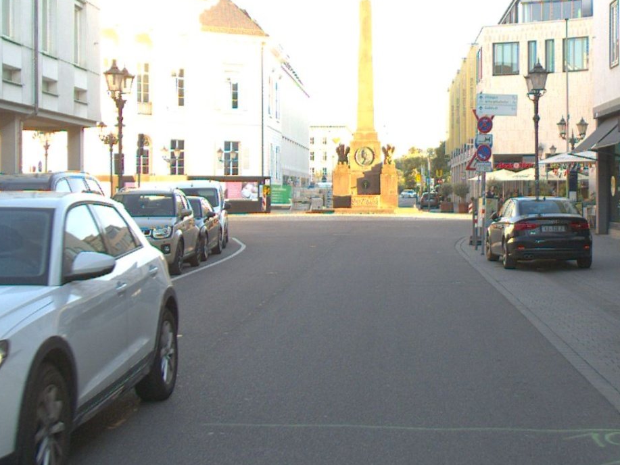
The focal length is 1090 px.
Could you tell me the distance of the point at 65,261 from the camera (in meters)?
7.06

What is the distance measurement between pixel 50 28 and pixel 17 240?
87.8ft

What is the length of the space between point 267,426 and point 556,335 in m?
5.23

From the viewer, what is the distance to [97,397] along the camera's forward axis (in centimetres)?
619

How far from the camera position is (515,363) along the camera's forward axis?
9781 millimetres

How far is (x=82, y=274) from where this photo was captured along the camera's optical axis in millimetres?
6356

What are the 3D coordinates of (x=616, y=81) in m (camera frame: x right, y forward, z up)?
(9.68, 33.65, 4.55)

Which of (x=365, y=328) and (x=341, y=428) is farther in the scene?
(x=365, y=328)

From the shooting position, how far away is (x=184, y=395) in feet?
27.2

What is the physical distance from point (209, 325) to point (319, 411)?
16.0 ft

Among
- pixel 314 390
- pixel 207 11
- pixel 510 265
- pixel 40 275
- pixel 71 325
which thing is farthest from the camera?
pixel 207 11

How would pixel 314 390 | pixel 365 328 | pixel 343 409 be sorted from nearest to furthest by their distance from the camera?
pixel 343 409, pixel 314 390, pixel 365 328

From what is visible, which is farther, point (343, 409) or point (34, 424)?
point (343, 409)

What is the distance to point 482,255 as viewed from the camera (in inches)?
1030

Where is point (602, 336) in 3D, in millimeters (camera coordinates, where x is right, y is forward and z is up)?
(3126, 11515, -1065)

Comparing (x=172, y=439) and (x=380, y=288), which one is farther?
(x=380, y=288)

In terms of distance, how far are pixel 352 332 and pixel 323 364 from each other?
2.05m

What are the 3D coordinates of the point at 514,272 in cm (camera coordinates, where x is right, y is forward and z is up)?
(392, 2075, -74)

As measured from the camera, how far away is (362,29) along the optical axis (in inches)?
2416

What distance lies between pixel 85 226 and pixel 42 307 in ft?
3.33

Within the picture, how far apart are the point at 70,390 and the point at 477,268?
16748mm

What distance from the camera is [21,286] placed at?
5.98 meters

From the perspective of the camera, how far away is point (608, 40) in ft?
114
